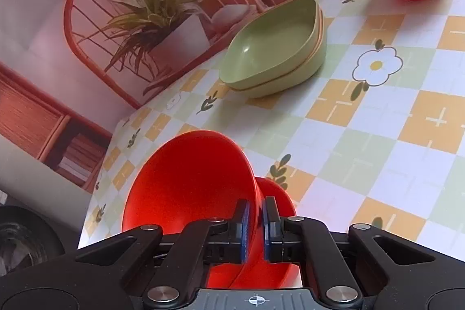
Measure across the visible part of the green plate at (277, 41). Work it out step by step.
Actual span ≈ 15.9 cm
Edge pixels: (219, 78), (318, 16)
Apparent span = √((318 − 219)² + (78 − 16)²) = 117 px
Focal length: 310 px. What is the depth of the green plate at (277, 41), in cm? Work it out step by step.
Depth = focal length × actual span / apparent span = 310 × 15.9 / 117 = 42.1 cm
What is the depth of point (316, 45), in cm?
33.7
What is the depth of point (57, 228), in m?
1.29
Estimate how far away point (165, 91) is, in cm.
64.8
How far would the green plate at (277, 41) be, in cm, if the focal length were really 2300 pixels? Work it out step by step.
Depth = focal length × actual span / apparent span = 2300 × 15.9 / 117 = 312.6 cm
